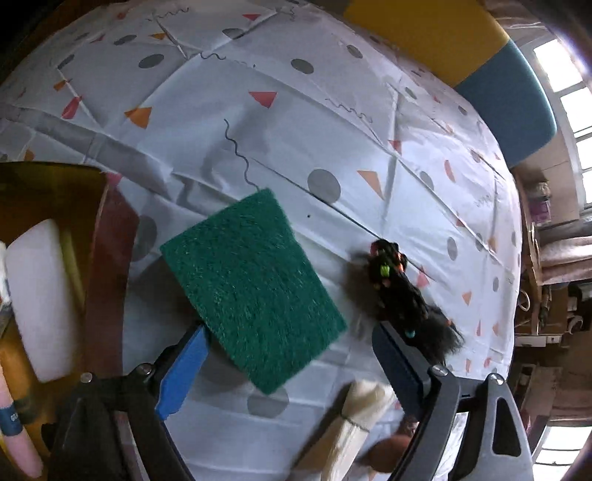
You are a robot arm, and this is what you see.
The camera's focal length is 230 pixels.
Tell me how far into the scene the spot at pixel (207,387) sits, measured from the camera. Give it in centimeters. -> roughly 12.5 centimetres
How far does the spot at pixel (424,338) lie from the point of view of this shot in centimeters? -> roughly 17.0 centimetres
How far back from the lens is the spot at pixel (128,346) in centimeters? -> roughly 10.9 centimetres
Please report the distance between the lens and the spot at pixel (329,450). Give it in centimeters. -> roughly 13.1 centimetres
